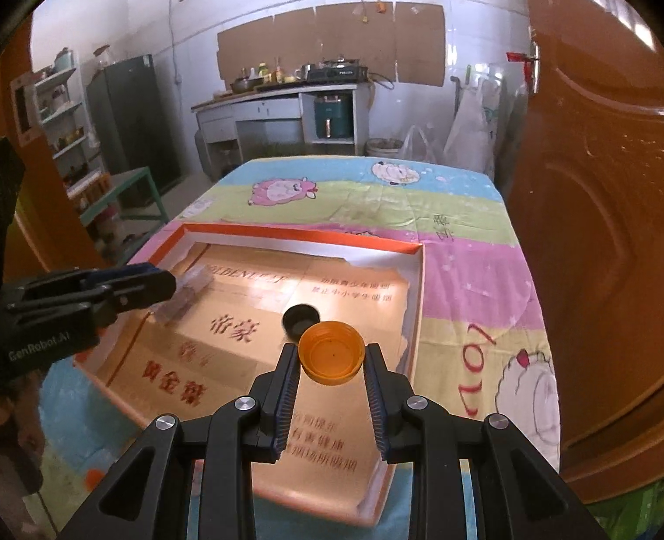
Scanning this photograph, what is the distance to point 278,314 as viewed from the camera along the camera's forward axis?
230 mm

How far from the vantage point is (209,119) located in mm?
1582

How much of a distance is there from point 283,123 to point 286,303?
192.4 centimetres

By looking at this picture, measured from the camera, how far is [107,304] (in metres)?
0.10

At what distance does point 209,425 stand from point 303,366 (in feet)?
0.17

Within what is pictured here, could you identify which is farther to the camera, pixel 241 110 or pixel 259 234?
pixel 241 110

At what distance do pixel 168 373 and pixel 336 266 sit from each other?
0.19m

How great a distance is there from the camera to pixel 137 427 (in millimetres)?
154

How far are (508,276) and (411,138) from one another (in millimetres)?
1038

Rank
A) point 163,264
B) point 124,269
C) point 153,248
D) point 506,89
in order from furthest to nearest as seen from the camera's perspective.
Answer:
point 506,89, point 153,248, point 163,264, point 124,269

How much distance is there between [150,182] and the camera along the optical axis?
1279 millimetres

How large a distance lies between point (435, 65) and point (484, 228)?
1777mm

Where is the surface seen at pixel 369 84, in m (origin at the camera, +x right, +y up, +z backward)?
(0.241, 1.217, -1.454)

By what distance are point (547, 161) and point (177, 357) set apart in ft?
2.90

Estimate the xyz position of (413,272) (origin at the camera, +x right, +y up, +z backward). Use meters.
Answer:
(0.075, -0.002, -0.243)

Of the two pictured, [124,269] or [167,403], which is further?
[167,403]

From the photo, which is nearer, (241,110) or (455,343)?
(455,343)

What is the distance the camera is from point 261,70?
1.64 meters

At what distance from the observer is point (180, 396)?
177 millimetres

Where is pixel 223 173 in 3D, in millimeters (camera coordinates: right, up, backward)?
(-874, 786, -1958)

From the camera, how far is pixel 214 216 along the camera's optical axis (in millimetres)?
392

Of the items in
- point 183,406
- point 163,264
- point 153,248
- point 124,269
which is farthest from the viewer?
point 153,248

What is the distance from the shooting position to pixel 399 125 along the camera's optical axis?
66.66 inches
